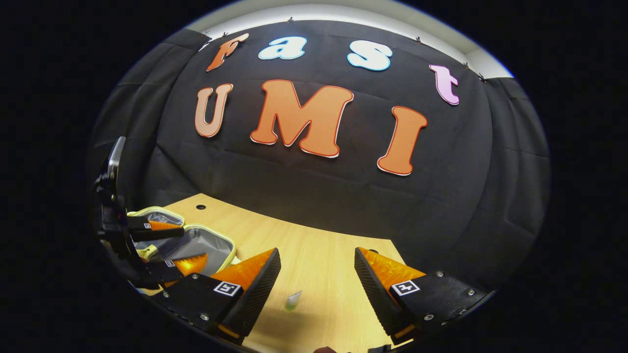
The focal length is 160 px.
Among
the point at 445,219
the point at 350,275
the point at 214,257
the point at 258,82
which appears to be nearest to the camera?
the point at 214,257

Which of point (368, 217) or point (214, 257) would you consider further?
point (368, 217)

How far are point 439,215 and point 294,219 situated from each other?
0.743 metres

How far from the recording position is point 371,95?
0.489 metres

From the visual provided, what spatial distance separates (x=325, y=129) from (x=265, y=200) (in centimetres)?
43.9

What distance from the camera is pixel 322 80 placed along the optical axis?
0.494 meters

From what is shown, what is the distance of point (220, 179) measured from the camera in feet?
2.258

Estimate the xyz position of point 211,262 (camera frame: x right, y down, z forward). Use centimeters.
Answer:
(-32.3, 28.4, 34.3)

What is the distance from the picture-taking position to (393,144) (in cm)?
54.1

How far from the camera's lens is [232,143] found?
61.6 centimetres

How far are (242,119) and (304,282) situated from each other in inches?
28.82

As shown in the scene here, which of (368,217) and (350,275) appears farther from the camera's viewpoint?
(368,217)

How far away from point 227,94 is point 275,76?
24.4 centimetres

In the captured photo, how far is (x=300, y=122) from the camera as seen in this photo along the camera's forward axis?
1.814ft

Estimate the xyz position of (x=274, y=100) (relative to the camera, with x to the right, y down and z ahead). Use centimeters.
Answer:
(-16.8, -36.6, 53.6)

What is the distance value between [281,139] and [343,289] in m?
0.643

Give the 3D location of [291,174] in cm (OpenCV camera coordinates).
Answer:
(-10.2, -3.2, 63.4)

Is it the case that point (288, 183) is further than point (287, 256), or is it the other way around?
point (288, 183)

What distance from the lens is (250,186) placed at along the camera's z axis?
0.681 metres

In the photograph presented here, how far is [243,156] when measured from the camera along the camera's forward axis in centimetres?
63.2

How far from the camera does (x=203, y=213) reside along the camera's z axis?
589 mm

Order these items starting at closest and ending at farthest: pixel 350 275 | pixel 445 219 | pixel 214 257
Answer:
pixel 214 257, pixel 350 275, pixel 445 219

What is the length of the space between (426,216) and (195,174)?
125.6cm
